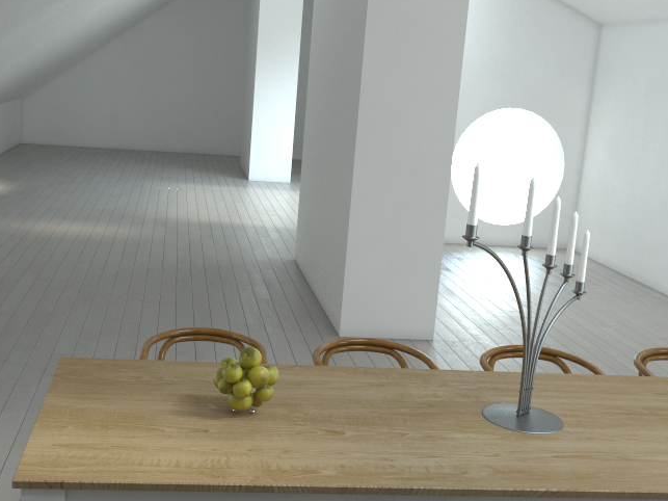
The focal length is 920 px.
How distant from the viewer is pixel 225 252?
9380mm

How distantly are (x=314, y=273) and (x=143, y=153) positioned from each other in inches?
442

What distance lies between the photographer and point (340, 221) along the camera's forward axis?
6903 millimetres

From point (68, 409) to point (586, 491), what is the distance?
1556 mm

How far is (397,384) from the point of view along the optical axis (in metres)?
3.35

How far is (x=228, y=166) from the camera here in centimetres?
1714

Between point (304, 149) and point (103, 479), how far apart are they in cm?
675

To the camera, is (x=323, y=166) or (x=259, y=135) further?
(x=259, y=135)

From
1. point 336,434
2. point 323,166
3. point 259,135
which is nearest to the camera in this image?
point 336,434

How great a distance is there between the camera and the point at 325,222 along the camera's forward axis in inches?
297

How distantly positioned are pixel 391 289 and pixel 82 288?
258 centimetres

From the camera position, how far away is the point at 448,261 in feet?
32.3

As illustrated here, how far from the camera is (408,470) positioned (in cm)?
262

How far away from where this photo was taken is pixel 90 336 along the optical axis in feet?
20.4

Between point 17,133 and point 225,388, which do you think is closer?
point 225,388

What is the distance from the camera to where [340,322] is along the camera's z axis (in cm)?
671

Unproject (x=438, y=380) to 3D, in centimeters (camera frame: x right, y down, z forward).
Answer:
(38, 48, 343)

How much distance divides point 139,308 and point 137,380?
3962 millimetres

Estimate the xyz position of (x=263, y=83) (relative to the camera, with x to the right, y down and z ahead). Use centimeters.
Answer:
(-116, -274, 1508)

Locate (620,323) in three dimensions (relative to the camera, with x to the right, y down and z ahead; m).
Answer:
(2.37, 0.61, 7.81)

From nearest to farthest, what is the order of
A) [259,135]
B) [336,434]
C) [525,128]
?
[336,434]
[259,135]
[525,128]

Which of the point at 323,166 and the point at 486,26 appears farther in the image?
the point at 486,26

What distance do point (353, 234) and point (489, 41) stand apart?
483 centimetres
